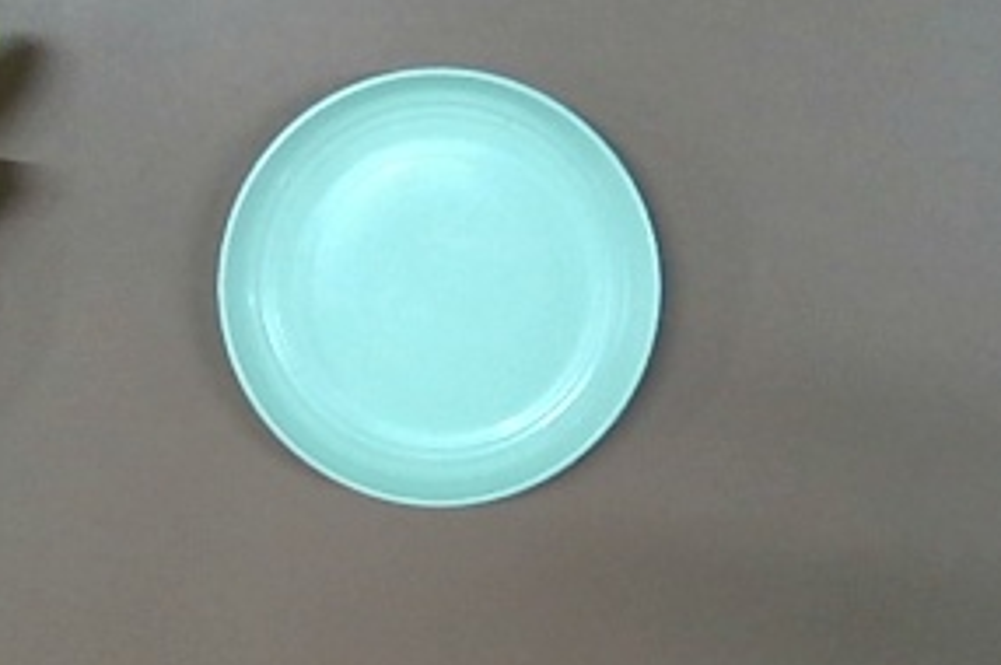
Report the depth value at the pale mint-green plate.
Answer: Measured from the camera, the pale mint-green plate is 63.0 cm away.
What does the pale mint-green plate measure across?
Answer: Measured across, the pale mint-green plate comes to 19.9 cm.
